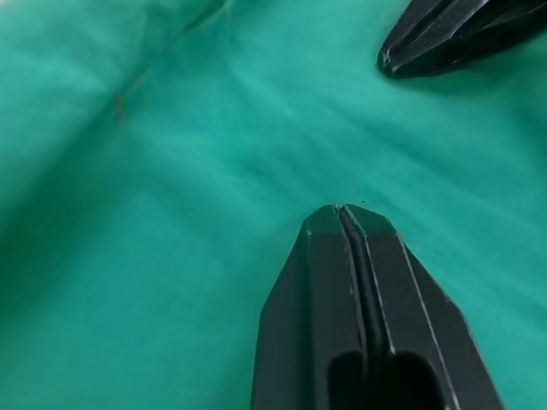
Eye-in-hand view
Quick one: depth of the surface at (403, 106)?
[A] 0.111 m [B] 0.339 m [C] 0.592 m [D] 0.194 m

[A]

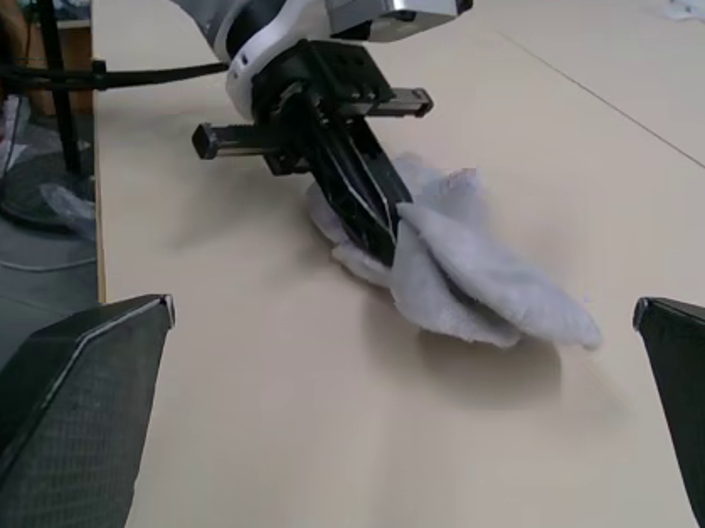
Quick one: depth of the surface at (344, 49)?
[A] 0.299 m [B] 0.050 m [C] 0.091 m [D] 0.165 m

[A]

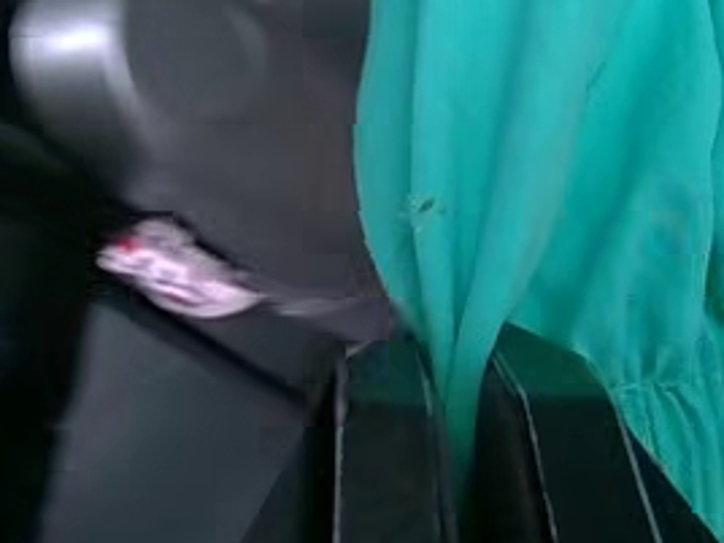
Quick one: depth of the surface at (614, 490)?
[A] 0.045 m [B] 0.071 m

[B]

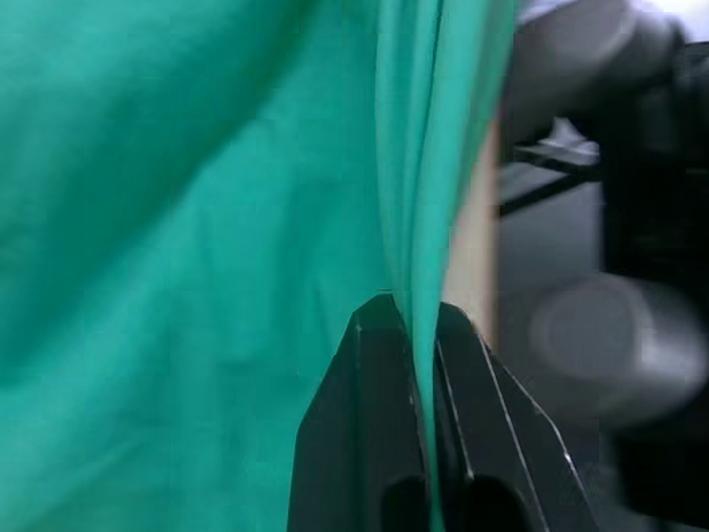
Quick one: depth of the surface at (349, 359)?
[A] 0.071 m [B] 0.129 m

[A]

